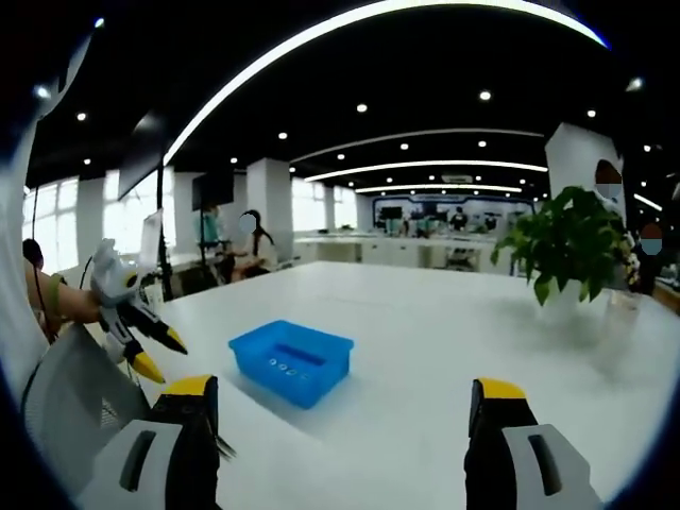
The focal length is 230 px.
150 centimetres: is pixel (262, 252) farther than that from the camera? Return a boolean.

True

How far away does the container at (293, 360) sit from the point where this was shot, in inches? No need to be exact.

14 inches.

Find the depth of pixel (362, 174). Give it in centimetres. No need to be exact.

I'd say 511 centimetres.

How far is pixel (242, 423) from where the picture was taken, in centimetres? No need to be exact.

The camera is 21 centimetres from pixel (242, 423).

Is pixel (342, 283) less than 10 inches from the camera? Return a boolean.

False

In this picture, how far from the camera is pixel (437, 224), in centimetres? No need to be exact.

Looks like 490 centimetres.

